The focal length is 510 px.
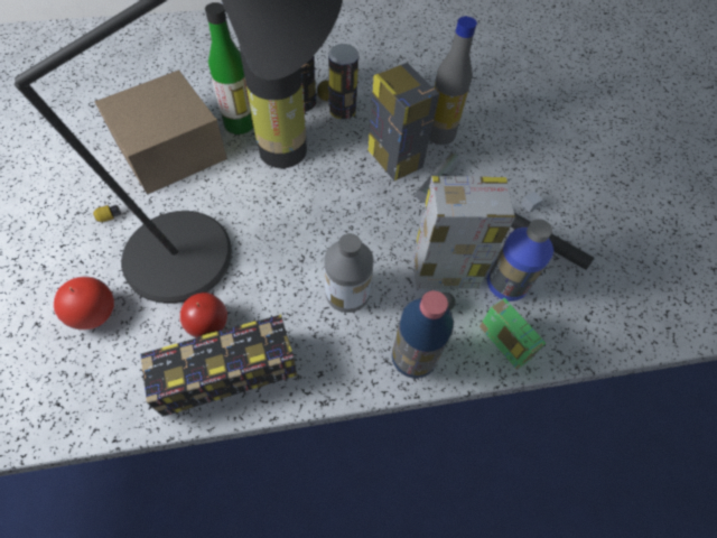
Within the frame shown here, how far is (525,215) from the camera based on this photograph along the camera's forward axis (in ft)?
2.890

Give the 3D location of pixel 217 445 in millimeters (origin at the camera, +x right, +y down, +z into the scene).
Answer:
(-424, 533, 1533)

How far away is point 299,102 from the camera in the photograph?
0.814 meters

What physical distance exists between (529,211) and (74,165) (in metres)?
0.804

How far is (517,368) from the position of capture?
73.4 cm

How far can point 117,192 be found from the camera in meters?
0.645

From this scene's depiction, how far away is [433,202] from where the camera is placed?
66.1 centimetres

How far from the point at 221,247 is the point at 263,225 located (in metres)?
0.083

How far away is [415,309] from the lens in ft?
2.024

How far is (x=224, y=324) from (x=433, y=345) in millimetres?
302

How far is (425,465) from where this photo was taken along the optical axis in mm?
1527

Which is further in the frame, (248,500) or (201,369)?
(248,500)

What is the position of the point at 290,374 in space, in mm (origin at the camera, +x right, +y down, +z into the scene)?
(-95, 148, 709)

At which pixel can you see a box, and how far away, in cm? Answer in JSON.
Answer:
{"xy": [217, 365], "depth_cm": 65.3}

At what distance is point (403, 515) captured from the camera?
1.457m

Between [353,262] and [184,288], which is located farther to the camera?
[184,288]

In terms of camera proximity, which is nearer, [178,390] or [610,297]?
[178,390]

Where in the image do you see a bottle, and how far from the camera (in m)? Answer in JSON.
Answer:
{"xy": [521, 260], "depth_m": 0.703}

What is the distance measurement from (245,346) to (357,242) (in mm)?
201
